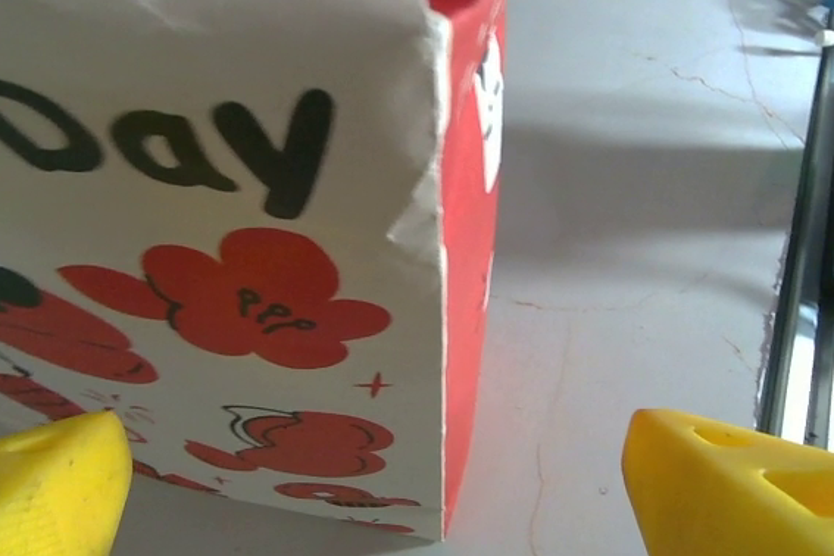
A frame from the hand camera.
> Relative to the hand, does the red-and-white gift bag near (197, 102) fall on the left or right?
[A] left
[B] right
[A] left
